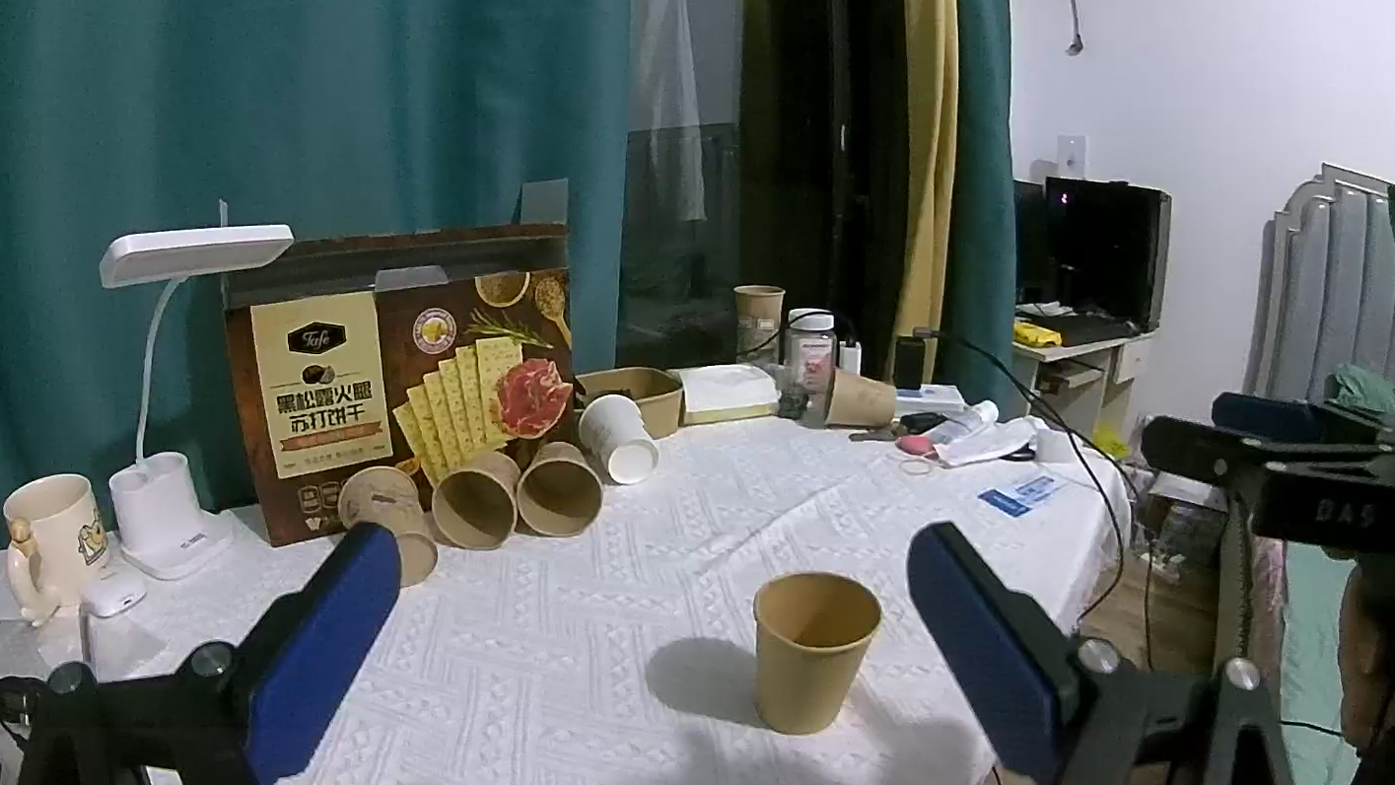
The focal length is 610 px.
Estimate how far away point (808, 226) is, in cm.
138.8
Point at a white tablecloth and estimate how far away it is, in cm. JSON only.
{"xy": [561, 667], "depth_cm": 35.7}
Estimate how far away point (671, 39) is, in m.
1.56
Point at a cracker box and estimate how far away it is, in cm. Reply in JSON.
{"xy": [404, 379], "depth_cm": 51.1}
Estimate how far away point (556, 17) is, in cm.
59.7
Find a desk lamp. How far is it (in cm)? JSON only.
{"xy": [160, 514], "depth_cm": 39.2}
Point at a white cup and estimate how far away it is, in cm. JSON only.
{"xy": [620, 438], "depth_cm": 61.0}
